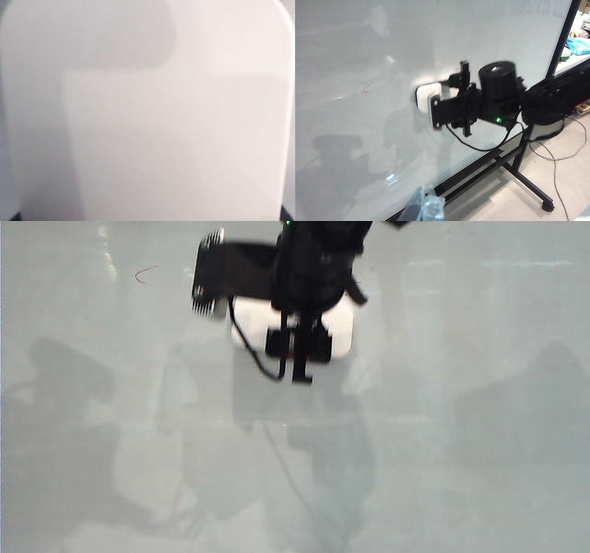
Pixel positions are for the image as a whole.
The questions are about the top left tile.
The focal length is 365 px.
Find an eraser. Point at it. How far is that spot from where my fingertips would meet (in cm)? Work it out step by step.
Where the fingertips would meet: pixel (156, 212), depth ~ 9.6 cm
Eraser: pixel (147, 111), depth ~ 8.0 cm
Ahead = object depth - fingertip depth = 8.0 - 9.6 = -1.6 cm
Right of the fingertips ~ -0.1 cm
Down from the fingertips ~ -2.8 cm
Total distance = sqrt(ahead**2 + right**2 + down**2) = sqrt((-1.6)**2 + (-0.1)**2 + (-2.8)**2) = 3.2 cm
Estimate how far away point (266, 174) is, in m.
0.084
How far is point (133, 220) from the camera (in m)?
0.085
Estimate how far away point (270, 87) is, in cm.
8.0
